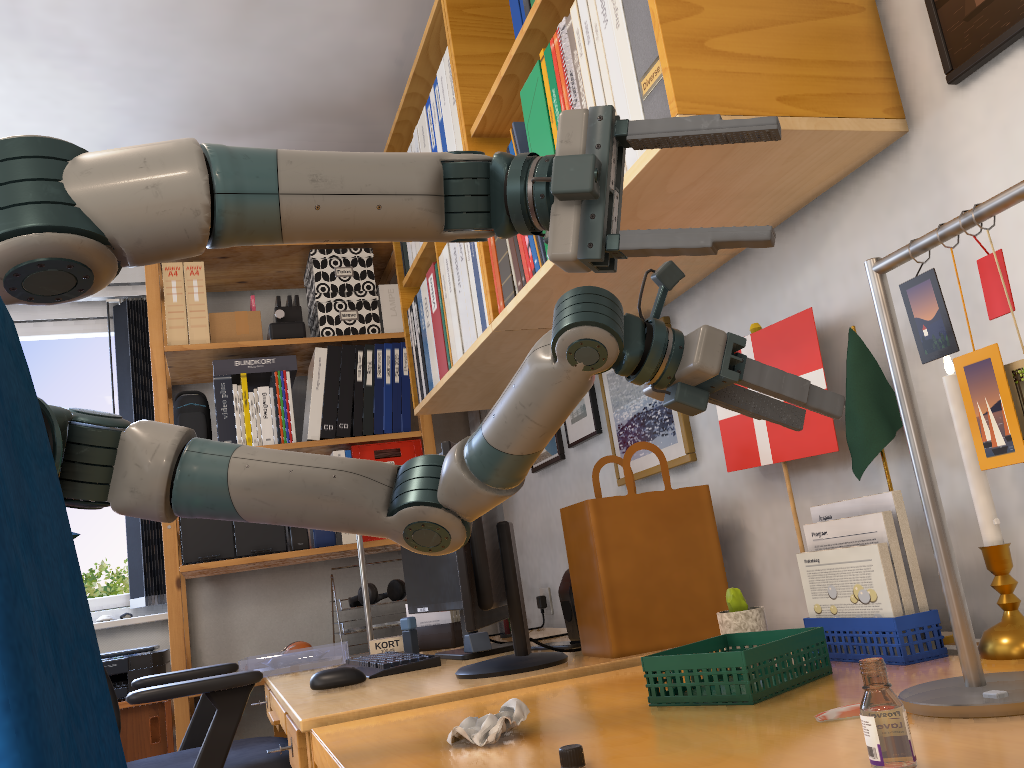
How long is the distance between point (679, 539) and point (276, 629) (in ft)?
6.508

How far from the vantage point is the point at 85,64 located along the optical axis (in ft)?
8.227

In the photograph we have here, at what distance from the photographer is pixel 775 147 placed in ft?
4.242

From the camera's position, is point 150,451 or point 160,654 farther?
point 160,654

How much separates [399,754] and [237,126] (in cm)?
237.7

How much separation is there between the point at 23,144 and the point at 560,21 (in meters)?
1.269

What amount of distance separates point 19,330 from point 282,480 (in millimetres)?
2711

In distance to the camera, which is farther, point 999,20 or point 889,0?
point 889,0

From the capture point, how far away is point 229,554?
282.7 cm

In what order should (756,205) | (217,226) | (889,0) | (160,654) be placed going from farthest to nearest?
(160,654) → (756,205) → (889,0) → (217,226)

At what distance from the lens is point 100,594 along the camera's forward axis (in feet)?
47.328

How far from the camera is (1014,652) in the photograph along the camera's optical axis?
3.549ft

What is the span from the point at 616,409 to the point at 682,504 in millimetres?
566

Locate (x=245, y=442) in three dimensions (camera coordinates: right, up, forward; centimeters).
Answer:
(-85.1, -18.7, 292.1)

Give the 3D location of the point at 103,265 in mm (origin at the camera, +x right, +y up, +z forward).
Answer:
(-294, 85, 657)

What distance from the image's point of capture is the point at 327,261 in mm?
3152

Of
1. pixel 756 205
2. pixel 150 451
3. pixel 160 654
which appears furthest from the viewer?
pixel 160 654

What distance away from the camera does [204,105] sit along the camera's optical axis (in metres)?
2.792

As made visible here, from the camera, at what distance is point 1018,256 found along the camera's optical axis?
115.2 cm

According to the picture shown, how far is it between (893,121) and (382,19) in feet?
5.338

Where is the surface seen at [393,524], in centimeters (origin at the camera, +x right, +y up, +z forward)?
(-14.0, -16.7, 108.4)

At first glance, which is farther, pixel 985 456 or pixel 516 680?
pixel 516 680

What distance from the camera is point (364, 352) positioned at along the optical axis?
3.106m
